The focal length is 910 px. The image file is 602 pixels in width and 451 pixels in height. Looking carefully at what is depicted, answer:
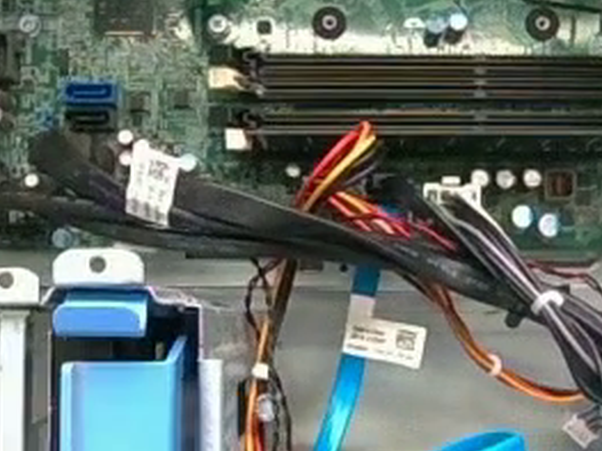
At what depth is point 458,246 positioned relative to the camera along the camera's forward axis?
261 millimetres

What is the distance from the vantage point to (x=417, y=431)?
0.324m

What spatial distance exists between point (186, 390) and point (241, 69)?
0.493 feet

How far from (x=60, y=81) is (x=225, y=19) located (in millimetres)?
61

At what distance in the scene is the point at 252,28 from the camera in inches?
12.78

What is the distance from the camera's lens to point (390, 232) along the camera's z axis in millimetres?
265

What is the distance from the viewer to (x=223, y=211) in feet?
0.801

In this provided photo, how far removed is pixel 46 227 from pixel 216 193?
9.5 cm

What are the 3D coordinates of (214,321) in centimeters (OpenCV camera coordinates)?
(-1.9, 2.2, 20.6)

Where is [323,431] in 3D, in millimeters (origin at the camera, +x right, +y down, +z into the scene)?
(7, 61, 267)

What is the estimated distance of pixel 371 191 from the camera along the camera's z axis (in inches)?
10.95

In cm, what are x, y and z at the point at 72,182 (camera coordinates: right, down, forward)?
(-6.4, -1.2, 26.2)

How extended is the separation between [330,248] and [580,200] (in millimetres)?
109

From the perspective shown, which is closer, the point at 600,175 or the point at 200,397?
the point at 200,397

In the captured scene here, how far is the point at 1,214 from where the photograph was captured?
31.6cm

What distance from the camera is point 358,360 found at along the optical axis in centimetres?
27.3

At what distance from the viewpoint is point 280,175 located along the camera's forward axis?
317 mm

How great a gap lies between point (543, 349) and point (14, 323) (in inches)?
8.05

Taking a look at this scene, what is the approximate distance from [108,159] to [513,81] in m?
0.139
